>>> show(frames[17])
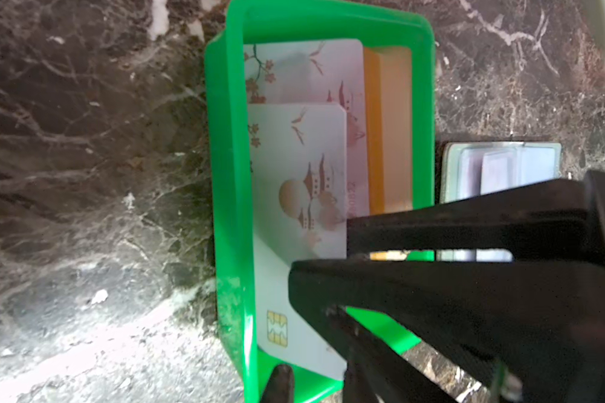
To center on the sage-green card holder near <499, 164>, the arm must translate right.
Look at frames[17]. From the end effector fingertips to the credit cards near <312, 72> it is 3.6 inches.
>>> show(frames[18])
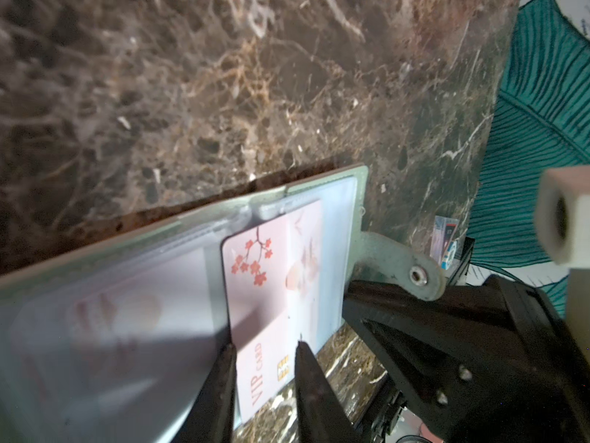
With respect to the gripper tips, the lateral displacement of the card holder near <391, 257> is 2.9 inches right.
